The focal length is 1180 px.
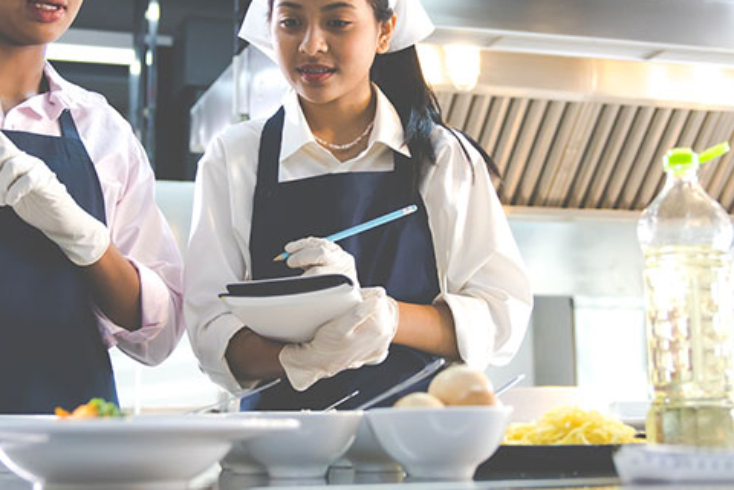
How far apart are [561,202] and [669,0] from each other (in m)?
1.38

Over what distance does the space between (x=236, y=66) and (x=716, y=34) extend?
4.41 ft

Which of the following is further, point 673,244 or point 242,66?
point 242,66

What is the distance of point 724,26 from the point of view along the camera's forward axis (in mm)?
3178

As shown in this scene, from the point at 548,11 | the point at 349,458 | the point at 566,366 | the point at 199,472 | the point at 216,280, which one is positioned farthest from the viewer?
the point at 566,366

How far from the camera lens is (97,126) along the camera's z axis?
186cm

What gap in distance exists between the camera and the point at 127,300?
66.7 inches

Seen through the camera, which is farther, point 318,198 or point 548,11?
point 548,11

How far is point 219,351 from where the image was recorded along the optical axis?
1.62m

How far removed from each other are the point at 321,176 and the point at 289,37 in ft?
0.77

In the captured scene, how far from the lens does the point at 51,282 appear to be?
1678 mm

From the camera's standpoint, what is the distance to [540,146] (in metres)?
4.08

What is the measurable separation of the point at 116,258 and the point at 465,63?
1.87 meters

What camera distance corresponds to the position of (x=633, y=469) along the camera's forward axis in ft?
2.86

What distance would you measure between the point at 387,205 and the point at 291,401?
1.13 feet

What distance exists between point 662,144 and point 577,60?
2.03 feet

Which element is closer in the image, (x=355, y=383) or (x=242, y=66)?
(x=355, y=383)

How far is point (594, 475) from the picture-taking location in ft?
3.62

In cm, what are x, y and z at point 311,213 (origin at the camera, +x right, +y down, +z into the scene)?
(-9, -5, 185)

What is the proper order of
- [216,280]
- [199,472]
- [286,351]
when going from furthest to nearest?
[216,280]
[286,351]
[199,472]

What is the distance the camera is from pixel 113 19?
7.38m

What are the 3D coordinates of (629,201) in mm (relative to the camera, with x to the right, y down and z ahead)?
(973, -162, 4365)

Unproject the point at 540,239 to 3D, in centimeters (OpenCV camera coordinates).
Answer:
(68, -2, 461)
